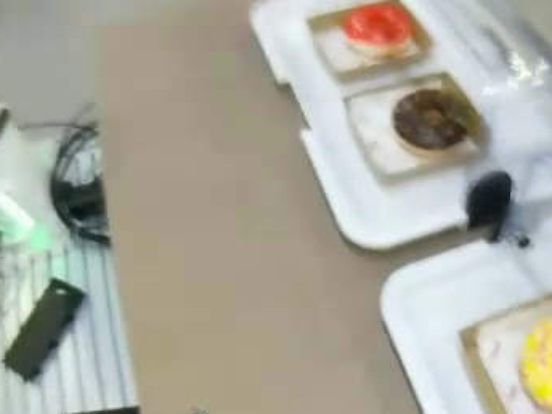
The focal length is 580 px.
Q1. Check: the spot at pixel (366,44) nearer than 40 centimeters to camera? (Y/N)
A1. N

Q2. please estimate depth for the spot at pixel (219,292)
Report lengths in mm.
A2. around 601 millimeters

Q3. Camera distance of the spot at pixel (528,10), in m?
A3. around 2.158 meters

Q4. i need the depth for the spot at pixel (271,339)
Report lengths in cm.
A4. around 56.0 centimeters

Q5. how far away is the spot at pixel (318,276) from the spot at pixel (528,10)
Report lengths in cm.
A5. around 205.2 centimeters

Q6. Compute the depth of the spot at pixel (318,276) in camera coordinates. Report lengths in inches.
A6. around 23.3 inches

